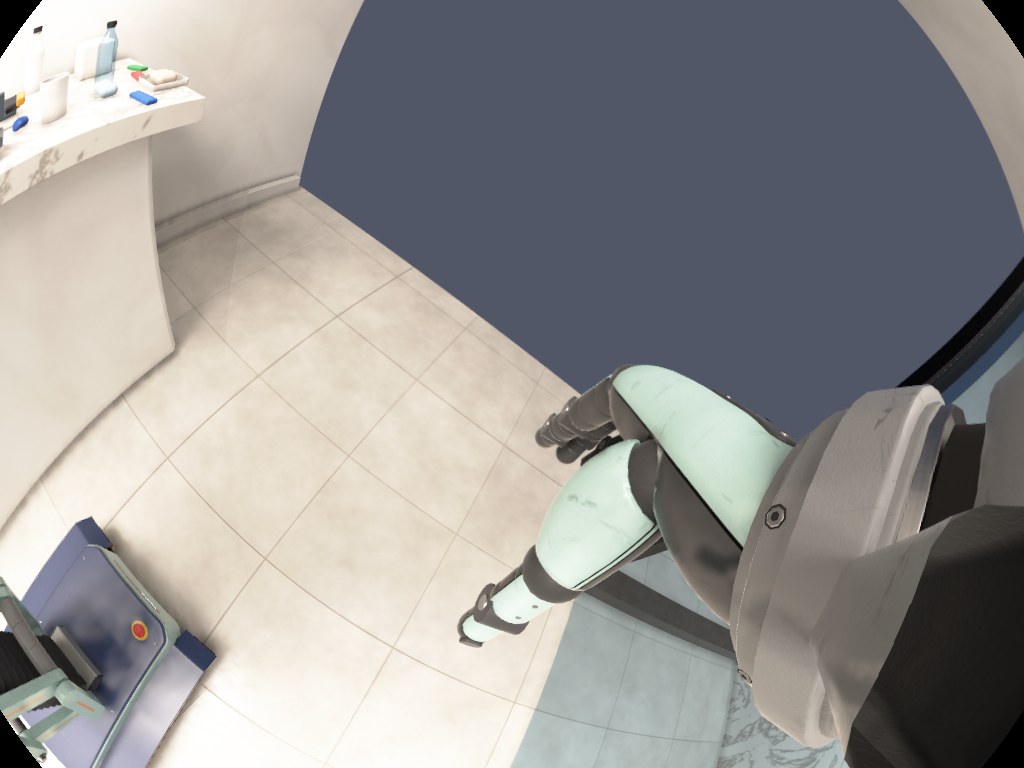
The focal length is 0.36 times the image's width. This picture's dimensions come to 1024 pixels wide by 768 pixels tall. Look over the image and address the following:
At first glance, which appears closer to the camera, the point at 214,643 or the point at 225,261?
the point at 214,643

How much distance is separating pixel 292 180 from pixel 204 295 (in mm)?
984

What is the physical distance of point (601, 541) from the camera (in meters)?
0.08

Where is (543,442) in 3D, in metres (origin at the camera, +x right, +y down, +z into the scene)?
(0.018, 0.034, 0.209)

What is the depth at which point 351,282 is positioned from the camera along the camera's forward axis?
1567 millimetres

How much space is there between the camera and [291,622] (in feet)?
2.40

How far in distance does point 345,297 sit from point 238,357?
0.57 metres

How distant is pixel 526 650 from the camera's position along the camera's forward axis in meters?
1.02

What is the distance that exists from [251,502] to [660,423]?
1.18 meters

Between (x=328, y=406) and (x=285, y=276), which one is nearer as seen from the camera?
(x=328, y=406)

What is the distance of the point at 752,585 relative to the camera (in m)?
0.04

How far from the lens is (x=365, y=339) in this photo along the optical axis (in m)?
1.43

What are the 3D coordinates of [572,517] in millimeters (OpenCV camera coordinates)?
(16, 35, 90)

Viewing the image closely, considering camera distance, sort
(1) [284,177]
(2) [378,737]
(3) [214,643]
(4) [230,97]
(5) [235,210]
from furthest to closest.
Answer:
(1) [284,177]
(5) [235,210]
(4) [230,97]
(2) [378,737]
(3) [214,643]

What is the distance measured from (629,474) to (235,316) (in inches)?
61.69

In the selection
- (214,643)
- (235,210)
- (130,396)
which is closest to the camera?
(214,643)

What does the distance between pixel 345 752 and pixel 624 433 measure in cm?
119.8

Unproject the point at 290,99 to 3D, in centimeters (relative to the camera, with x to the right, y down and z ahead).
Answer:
(-111.3, -142.9, 120.0)

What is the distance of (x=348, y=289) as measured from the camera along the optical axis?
153.4 centimetres

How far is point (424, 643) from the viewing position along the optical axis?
2.920 feet

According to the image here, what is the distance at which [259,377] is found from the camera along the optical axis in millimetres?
1086

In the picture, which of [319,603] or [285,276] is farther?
[285,276]

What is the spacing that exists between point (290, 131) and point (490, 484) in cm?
206.2
